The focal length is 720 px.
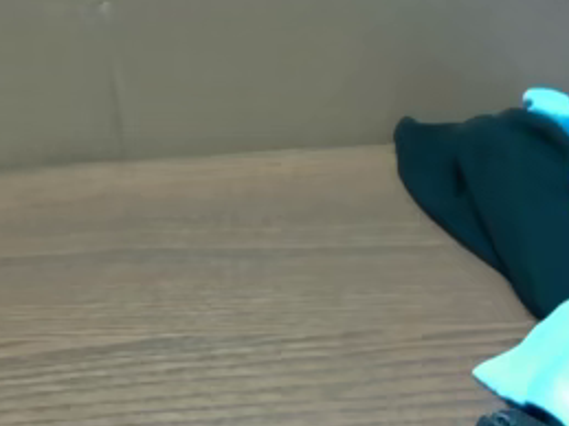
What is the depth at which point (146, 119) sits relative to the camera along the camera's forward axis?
24.81 inches

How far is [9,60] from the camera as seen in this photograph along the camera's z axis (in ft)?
1.933

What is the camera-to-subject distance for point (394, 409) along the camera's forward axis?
1.189ft

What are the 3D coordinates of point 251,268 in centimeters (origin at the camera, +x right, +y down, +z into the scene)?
(-2.3, 3.6, 47.3)

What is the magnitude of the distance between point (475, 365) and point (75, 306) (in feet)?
0.754

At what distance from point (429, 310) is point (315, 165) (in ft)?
0.682

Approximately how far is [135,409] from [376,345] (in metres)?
0.135

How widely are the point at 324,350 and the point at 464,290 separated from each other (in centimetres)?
9.9

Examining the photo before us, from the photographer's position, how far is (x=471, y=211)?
1.654ft

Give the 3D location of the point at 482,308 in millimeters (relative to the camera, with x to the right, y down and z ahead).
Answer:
(107, 53, 433)

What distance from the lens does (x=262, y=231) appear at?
517mm

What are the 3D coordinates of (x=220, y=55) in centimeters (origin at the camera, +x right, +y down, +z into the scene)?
(-5.5, -13.5, 61.1)

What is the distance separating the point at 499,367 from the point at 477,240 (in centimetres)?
11.7

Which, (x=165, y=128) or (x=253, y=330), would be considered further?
(x=165, y=128)

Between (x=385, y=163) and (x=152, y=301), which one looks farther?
(x=385, y=163)

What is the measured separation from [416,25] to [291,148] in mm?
145

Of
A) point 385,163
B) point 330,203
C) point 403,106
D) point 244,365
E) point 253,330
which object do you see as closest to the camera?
point 244,365

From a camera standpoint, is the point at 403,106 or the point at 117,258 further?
the point at 403,106

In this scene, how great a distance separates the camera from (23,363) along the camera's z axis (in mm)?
390

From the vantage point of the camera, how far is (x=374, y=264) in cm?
47.6

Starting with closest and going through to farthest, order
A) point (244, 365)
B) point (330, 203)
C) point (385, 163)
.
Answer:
point (244, 365)
point (330, 203)
point (385, 163)

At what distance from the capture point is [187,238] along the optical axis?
51.0 centimetres

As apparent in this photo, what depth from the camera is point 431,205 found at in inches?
20.81
